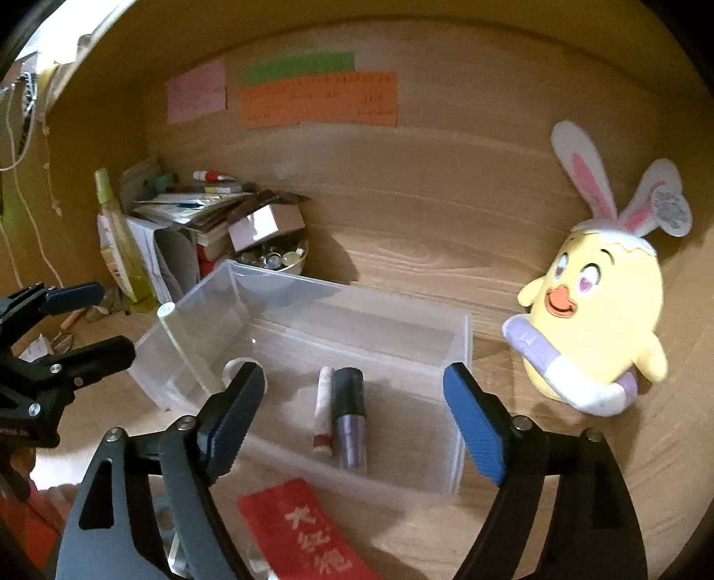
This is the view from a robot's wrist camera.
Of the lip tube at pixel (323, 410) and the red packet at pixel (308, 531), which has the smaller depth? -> red packet
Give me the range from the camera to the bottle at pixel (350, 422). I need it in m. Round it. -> 0.20
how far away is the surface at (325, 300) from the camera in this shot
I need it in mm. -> 266
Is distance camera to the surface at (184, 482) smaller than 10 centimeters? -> yes
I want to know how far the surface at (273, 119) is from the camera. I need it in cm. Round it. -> 29
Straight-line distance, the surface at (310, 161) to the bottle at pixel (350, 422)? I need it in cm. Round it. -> 29
